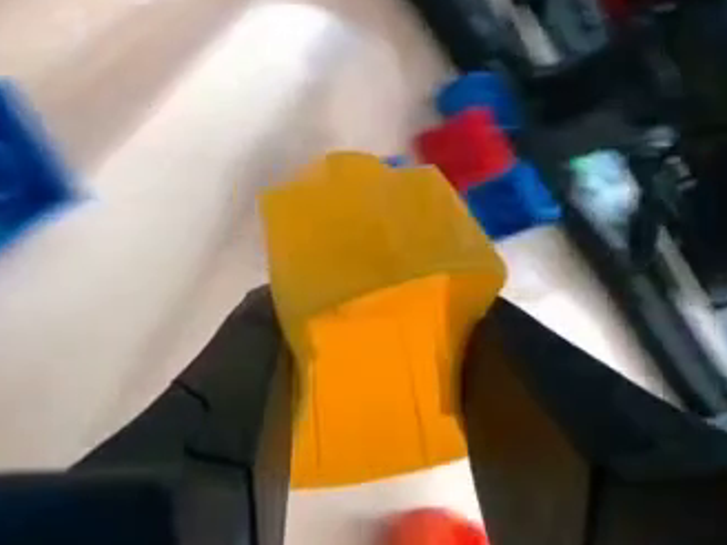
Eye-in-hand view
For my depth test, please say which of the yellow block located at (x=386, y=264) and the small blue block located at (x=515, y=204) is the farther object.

That's the small blue block.

